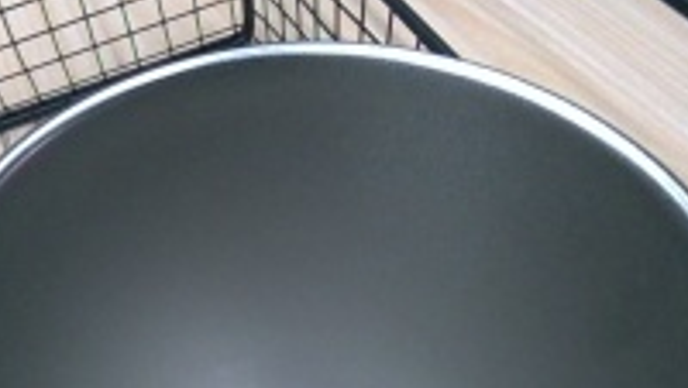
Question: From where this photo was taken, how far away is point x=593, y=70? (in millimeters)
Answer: The depth is 288 mm.

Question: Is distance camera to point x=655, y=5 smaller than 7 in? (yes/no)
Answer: No

